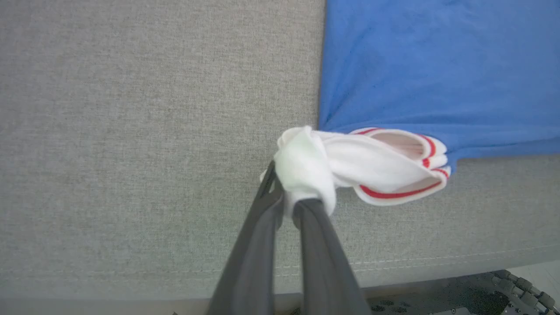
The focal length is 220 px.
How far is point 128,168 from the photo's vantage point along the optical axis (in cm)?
13.3

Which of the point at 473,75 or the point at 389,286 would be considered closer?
the point at 389,286

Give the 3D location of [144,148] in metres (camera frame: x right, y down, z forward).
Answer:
(-0.087, 0.000, 0.135)

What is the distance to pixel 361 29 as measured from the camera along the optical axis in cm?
16.9

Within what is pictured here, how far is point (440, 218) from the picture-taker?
157 millimetres

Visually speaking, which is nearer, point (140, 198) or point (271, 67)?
point (140, 198)

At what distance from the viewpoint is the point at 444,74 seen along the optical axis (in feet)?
0.574

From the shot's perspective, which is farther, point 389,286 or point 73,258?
point 389,286

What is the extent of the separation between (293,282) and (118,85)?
178 mm

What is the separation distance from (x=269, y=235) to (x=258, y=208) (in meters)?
0.011

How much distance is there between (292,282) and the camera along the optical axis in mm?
145

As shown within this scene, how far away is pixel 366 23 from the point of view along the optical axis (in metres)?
0.171

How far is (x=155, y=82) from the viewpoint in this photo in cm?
14.2

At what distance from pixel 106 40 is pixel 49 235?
0.433 feet

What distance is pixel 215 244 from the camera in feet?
0.449

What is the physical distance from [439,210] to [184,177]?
0.185m

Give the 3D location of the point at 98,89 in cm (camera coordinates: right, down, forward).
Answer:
(-11.9, -4.0, 13.6)
